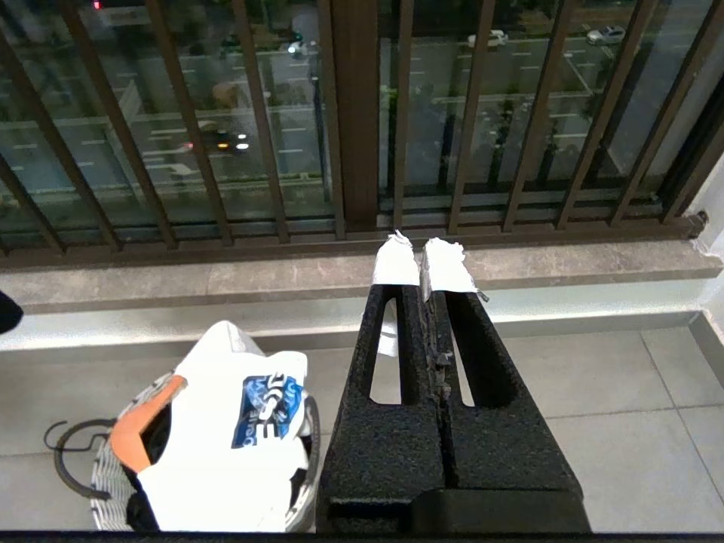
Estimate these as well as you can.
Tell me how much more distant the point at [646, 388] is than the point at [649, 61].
0.347 metres.

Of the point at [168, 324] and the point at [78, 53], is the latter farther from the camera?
No.

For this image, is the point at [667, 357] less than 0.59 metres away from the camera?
No.

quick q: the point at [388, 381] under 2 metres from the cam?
Yes.

